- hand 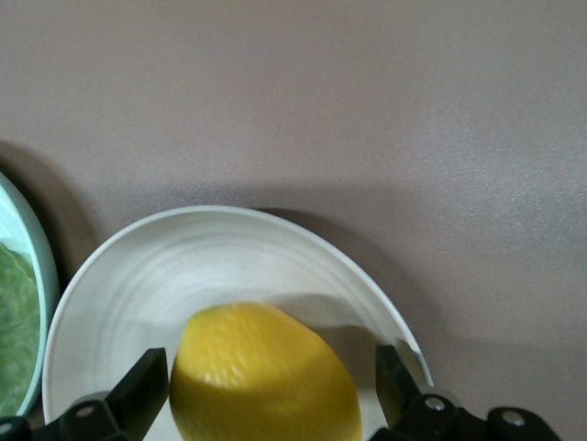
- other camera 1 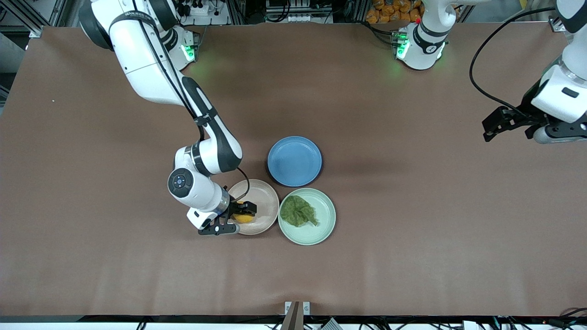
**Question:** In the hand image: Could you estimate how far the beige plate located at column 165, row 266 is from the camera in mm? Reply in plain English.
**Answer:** The z-distance from the camera to the beige plate located at column 165, row 266 is 183 mm.

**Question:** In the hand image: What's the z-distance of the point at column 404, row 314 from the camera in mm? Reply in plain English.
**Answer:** The photo places the point at column 404, row 314 at a depth of 167 mm.

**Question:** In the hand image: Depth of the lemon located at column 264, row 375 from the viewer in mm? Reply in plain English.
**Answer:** The lemon located at column 264, row 375 lies at roughly 126 mm from the camera.

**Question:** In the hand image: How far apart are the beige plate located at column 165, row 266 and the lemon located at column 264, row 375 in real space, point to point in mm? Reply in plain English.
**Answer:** The vector from the beige plate located at column 165, row 266 to the lemon located at column 264, row 375 has a length of 86 mm.

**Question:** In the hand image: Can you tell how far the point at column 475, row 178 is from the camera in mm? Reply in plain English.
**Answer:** From where the picture was taken, the point at column 475, row 178 is about 156 mm away.

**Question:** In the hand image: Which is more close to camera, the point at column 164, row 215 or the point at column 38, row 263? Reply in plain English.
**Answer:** When the point at column 164, row 215 and the point at column 38, row 263 are compared by distance to the camera, the closer is the point at column 164, row 215.

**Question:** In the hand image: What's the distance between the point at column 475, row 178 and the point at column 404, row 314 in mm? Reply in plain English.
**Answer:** As the crow flies, the point at column 475, row 178 to the point at column 404, row 314 is 69 mm.

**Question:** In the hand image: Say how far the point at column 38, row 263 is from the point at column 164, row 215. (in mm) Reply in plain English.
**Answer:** Straight-line distance, the point at column 38, row 263 to the point at column 164, row 215: 89 mm.

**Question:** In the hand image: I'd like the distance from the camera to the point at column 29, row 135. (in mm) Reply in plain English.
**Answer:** The camera's distance to the point at column 29, row 135 comes out to 214 mm.

